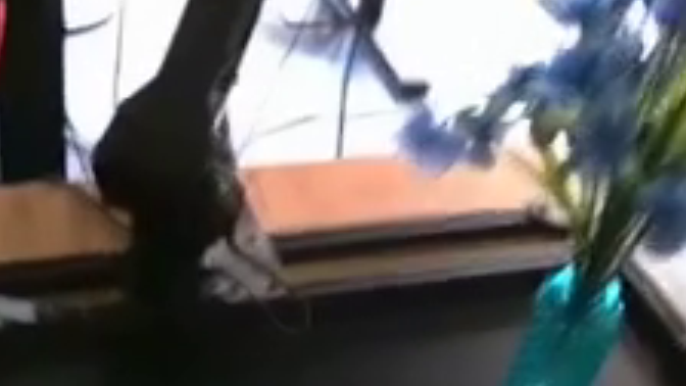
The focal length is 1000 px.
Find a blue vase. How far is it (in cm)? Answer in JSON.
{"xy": [574, 326], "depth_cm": 60.9}
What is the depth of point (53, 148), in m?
1.065
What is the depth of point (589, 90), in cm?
42.3
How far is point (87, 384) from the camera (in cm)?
67.8
